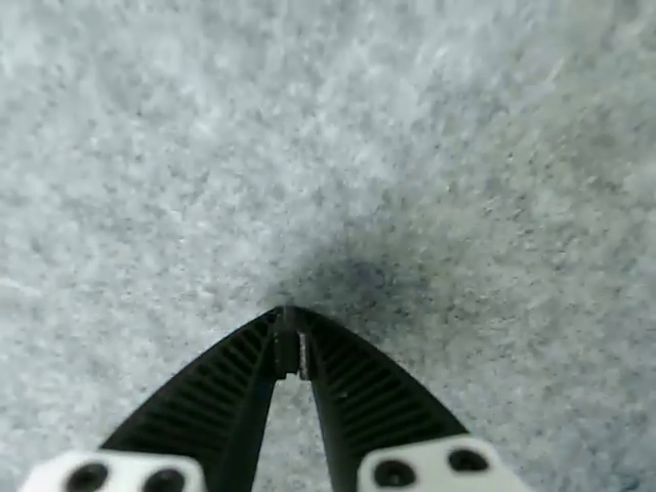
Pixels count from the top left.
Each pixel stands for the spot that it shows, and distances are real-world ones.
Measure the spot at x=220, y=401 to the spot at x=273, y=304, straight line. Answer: 0.038 meters
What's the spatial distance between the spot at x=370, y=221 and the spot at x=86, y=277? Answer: 0.074 meters
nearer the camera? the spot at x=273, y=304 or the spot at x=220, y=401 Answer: the spot at x=220, y=401
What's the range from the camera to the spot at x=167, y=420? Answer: 0.086 meters
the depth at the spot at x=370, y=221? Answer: 0.115 meters
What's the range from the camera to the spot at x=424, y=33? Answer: 0.097 meters
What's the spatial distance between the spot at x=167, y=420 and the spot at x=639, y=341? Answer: 0.125 meters
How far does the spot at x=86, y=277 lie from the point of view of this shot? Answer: 0.120 meters
